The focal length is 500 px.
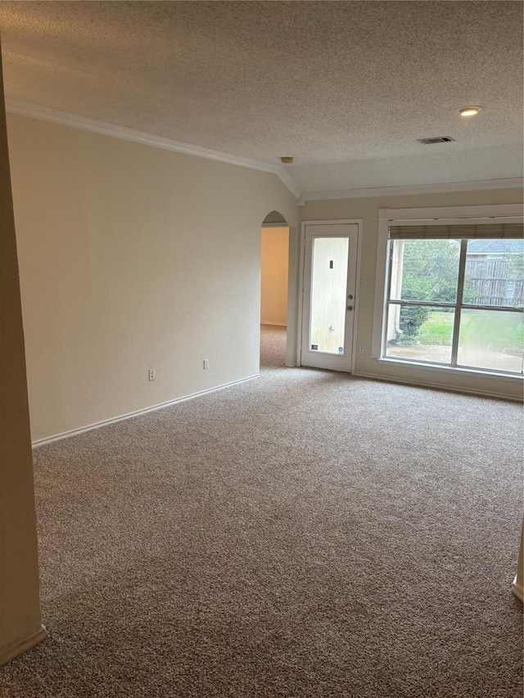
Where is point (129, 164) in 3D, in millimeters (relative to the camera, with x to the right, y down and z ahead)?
(-1131, -1575, 4293)

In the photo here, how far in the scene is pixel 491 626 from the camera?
6.91ft

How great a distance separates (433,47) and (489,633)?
8.60 feet

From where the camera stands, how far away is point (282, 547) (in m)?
2.65

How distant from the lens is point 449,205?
5.54 m

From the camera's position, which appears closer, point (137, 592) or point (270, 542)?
point (137, 592)

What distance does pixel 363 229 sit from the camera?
6102mm

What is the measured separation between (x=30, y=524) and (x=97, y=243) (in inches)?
108

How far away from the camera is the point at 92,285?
4.12 metres

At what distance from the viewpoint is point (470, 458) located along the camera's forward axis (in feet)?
12.6

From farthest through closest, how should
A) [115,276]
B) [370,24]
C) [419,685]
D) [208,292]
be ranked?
[208,292] → [115,276] → [370,24] → [419,685]

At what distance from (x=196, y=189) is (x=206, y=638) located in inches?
160

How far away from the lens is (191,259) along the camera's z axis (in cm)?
502

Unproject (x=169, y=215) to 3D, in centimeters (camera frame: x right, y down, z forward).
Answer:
(-87, -126, 473)

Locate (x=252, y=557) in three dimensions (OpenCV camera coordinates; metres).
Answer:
(-0.05, 1.06, 2.56)

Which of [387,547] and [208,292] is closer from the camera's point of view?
[387,547]

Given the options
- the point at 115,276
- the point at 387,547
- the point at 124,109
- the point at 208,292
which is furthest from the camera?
the point at 208,292

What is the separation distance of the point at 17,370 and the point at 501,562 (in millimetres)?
2446

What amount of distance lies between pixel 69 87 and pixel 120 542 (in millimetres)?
2747

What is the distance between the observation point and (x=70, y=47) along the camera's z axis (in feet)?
8.27

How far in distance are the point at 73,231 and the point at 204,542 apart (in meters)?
2.59

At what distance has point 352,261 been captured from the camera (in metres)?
6.23
